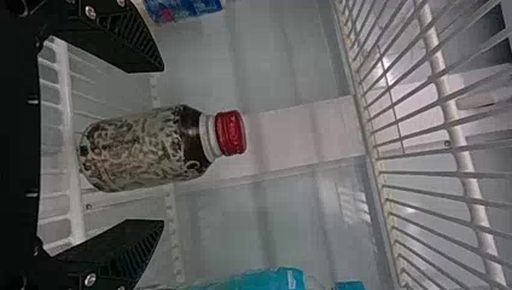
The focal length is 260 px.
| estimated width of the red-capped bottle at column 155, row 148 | 6 centimetres |
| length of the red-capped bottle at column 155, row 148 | 13 centimetres |
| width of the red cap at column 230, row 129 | 2 centimetres |
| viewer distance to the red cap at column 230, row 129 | 21 centimetres |
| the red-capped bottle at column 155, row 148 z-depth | 20 centimetres |
